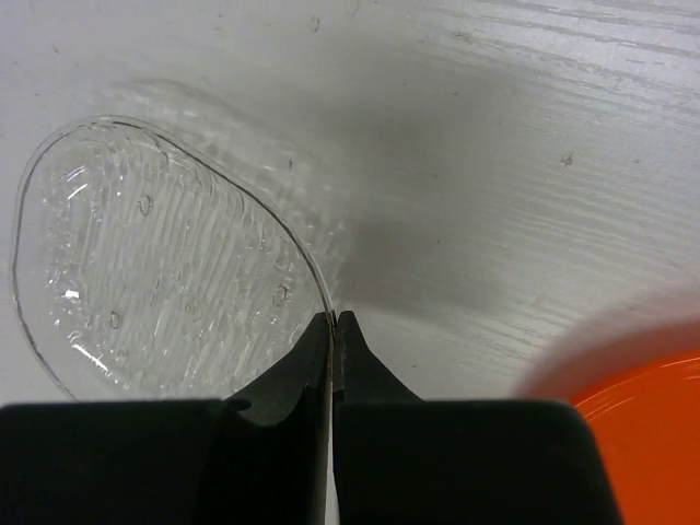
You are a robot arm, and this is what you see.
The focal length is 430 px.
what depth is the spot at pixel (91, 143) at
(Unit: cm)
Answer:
about 16.5 cm
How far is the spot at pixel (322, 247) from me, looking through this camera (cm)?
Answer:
about 15.6 cm
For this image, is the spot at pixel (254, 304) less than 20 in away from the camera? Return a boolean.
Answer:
true
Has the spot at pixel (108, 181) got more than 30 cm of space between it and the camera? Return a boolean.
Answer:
false
